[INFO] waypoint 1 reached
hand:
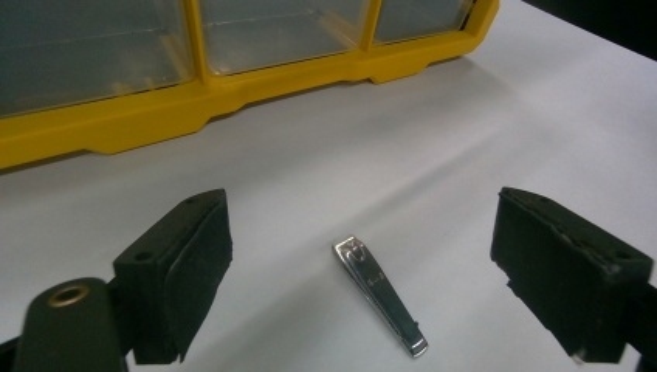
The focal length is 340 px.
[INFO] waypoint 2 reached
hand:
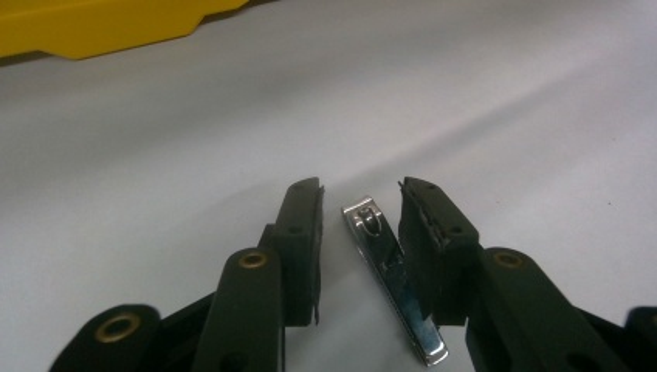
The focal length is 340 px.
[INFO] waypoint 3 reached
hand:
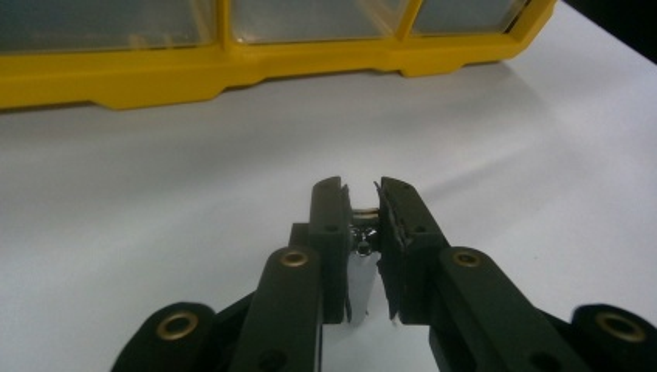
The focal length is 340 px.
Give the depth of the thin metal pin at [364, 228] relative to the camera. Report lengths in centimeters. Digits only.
9
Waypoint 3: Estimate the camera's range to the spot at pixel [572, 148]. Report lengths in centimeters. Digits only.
25
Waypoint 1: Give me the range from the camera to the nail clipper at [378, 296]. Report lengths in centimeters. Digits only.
15
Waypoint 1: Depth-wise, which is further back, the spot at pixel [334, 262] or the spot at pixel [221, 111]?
spot at pixel [221, 111]
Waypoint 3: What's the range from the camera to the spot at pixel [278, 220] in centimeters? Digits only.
16
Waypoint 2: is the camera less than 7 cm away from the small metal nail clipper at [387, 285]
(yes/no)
No
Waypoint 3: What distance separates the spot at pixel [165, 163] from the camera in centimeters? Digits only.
16
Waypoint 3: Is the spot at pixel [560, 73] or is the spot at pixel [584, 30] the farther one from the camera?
spot at pixel [584, 30]
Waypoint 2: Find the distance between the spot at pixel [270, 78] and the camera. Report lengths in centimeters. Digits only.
15
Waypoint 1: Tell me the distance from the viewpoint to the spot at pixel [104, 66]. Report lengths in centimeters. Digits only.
17
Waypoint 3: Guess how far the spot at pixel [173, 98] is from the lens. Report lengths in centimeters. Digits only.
18
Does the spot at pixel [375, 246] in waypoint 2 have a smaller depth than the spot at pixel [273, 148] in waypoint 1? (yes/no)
Yes
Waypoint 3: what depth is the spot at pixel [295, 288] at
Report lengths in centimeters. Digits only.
6
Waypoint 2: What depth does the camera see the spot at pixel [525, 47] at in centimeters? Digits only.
18
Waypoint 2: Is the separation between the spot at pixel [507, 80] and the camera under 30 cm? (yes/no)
Yes
